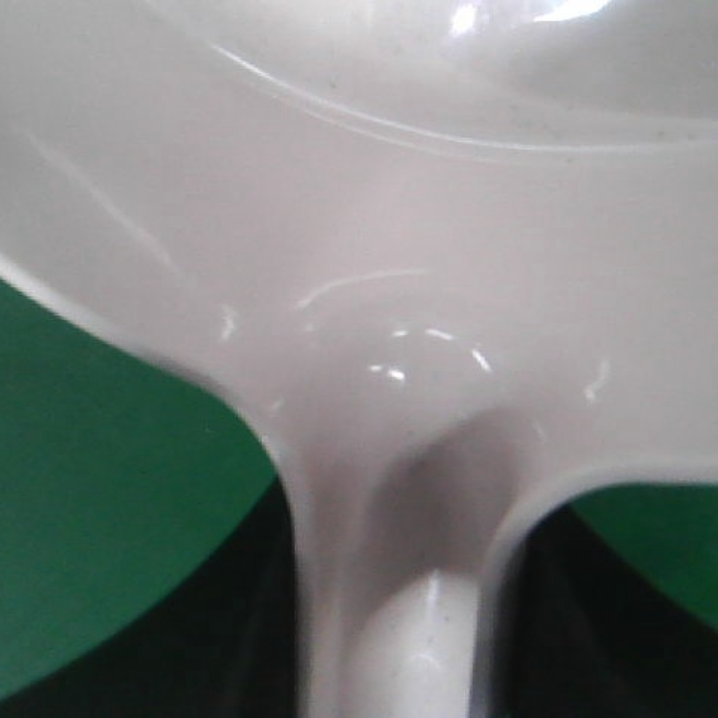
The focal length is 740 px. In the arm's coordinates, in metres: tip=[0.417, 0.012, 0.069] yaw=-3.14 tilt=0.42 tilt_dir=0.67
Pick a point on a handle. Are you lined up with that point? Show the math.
Handle: at (397, 630)
Where the gripper would land: (404, 511)
Gap right in the image: about 0.006 m
Gap up in the image: about -0.001 m
Image right, in the arm's axes = (cos(yaw), sin(yaw)) = (cos(-3.14), sin(-3.14)) = (-1.000, -0.002)
Image up, in the arm's axes = (-sin(yaw), cos(yaw)) = (0.002, -1.000)
Move = gap right * image right + gap up * image up = 0.006 * (-1.000, -0.002) + (-0.001) * (0.002, -1.000) = (-0.006, 0.001) m
New position = tip + move = (0.417, 0.012) + (-0.006, 0.001) = (0.411, 0.013) m
Length of the move = sqrt((-0.006)^2 + 0.001^2) = 0.006 m
Lined up (within 0.02 m)? 0.006 < 0.02, so yes
